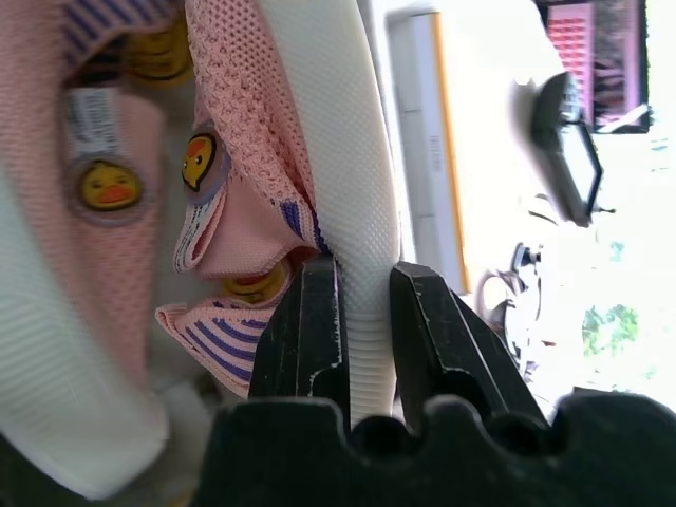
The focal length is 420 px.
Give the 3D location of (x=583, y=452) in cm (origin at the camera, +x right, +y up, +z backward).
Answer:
(3.0, -2.4, -5.0)

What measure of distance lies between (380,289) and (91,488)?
81 millimetres

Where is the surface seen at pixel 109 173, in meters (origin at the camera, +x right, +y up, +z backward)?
(-0.066, 0.023, -0.122)

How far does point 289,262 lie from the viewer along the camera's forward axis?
116 millimetres

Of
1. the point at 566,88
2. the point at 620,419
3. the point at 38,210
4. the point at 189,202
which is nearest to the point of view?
the point at 620,419

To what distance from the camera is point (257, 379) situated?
6.3 cm

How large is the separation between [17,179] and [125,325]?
48 mm

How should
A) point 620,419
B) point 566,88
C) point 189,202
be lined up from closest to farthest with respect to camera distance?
point 620,419
point 189,202
point 566,88

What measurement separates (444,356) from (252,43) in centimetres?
8.4

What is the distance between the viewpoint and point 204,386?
0.485 feet

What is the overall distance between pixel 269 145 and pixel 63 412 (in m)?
0.075

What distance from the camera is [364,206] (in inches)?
3.75

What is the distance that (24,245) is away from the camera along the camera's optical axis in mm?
82

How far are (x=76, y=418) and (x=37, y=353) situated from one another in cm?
1.8

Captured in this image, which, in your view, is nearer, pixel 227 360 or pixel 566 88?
pixel 227 360

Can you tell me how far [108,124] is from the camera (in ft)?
0.403

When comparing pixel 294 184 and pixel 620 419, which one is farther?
pixel 294 184

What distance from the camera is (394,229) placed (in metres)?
0.099

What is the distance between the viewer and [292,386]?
0.061 meters

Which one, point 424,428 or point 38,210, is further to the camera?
point 38,210

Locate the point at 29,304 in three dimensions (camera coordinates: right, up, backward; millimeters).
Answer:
(-60, -10, -81)

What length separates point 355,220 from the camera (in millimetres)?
95
